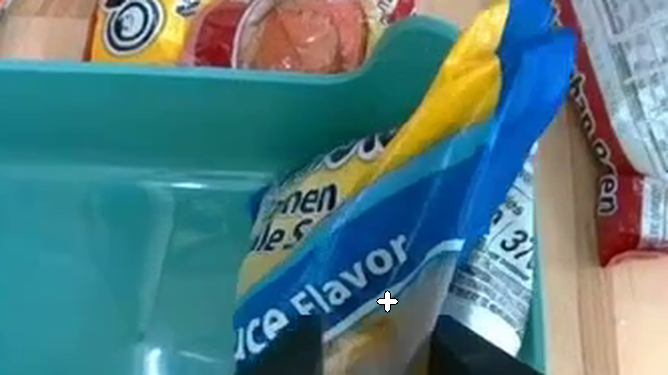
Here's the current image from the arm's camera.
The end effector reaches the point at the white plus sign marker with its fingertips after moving 0 mm left, 8 mm up and 1 mm forward.
